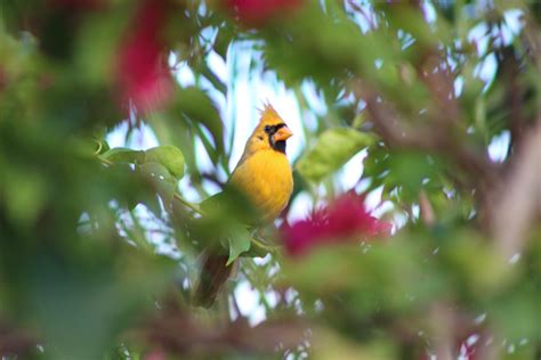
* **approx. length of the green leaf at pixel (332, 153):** 0.3ft
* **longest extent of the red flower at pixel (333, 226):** 0.3ft
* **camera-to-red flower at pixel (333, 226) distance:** 4.0ft
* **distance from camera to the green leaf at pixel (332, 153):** 5.4ft
